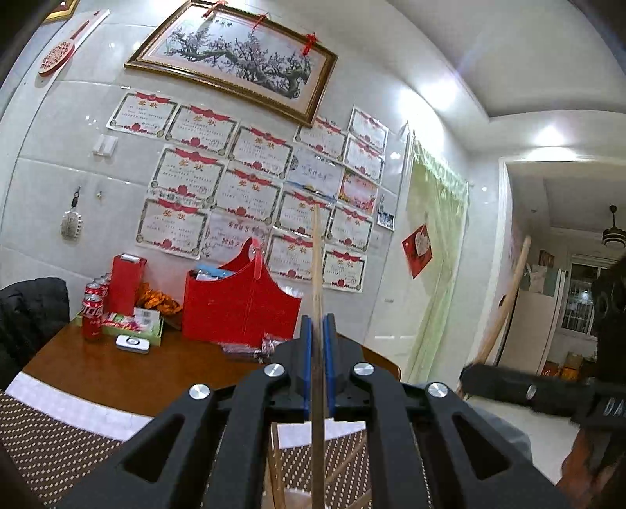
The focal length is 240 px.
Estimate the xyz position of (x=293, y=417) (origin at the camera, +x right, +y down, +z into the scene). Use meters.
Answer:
(-0.007, 0.049, 0.064)

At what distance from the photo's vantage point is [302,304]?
3.627 feet

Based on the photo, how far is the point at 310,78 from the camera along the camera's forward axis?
0.961 metres

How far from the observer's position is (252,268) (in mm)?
751

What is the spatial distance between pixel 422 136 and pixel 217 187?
1451 millimetres

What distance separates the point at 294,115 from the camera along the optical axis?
0.945m

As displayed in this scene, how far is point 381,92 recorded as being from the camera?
4.012ft

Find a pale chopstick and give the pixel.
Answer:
(316, 259)

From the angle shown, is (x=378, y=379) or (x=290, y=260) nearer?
(x=378, y=379)

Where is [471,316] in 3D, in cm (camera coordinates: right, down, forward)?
(132.5, 46.6, 168.9)

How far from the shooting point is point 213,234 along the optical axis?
869 mm

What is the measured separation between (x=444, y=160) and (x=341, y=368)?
201.4cm

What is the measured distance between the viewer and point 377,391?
2.63 inches

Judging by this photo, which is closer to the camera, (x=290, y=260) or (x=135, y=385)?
(x=135, y=385)

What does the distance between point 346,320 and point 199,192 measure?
94.2 cm

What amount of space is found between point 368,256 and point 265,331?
0.714 m

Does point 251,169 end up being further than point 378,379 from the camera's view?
Yes

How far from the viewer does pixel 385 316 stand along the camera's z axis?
153.1 cm
